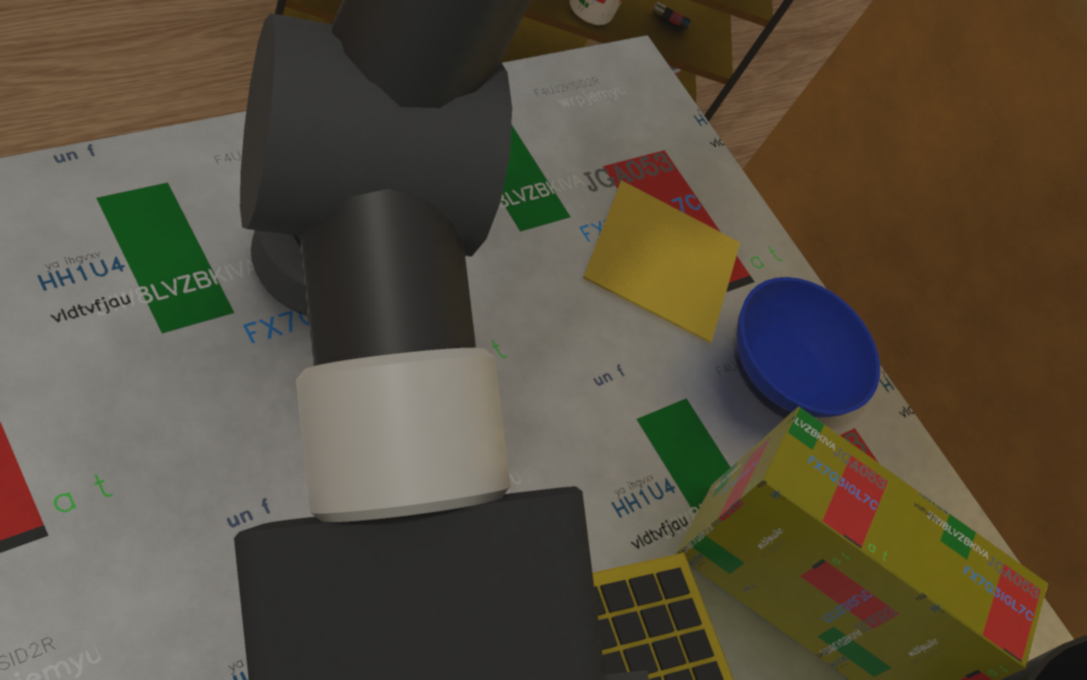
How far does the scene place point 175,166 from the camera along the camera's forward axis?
748mm

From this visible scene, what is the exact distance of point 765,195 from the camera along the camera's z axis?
136.4 centimetres

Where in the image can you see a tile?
(663, 261)

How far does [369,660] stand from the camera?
35.2 cm

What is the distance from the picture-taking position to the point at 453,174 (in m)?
0.359

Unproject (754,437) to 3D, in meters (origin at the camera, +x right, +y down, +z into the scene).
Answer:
(0.141, 0.065, 0.800)

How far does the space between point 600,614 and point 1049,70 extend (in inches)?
26.67

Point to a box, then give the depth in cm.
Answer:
(861, 563), 65.1 cm

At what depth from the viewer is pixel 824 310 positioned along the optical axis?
2.790ft

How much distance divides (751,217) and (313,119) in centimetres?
61.3

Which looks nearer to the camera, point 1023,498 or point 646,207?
point 646,207

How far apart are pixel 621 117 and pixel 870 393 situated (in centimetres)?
28.3

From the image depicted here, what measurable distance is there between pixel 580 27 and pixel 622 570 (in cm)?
140.7

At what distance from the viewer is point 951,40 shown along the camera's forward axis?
1117mm

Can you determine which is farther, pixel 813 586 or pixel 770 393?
pixel 770 393

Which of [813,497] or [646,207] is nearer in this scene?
[813,497]

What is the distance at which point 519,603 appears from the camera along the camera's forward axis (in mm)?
350

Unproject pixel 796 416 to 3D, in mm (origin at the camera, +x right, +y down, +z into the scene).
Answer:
(143, 43, 677)

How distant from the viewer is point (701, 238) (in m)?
0.877
